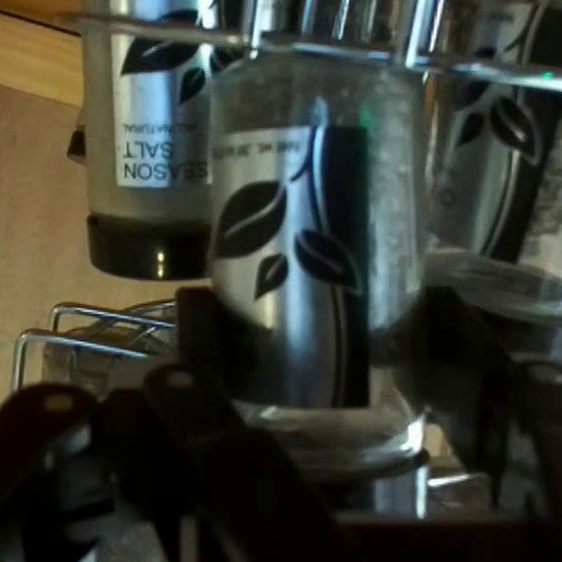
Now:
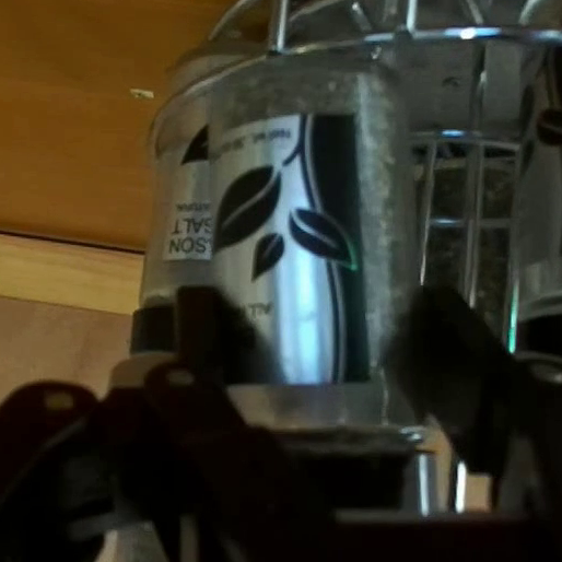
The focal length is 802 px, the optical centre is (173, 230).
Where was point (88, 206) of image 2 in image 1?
out of view
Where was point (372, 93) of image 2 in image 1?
moved
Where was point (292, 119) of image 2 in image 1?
moved
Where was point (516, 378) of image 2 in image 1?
on the gripper
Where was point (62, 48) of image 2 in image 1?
out of view
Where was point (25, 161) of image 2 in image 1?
out of view
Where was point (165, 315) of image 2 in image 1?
moved
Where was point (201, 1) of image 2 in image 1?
out of view
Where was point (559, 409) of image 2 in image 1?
on the gripper
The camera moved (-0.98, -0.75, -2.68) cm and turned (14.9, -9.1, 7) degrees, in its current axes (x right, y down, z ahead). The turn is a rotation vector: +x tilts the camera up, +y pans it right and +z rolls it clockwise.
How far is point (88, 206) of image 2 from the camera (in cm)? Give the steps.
In image 1: out of view, so can't triangulate
Depth ≈ 45.5 cm
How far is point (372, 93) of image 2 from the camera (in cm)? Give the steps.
In image 1: it moved, so can't triangulate
Depth ≈ 16.0 cm
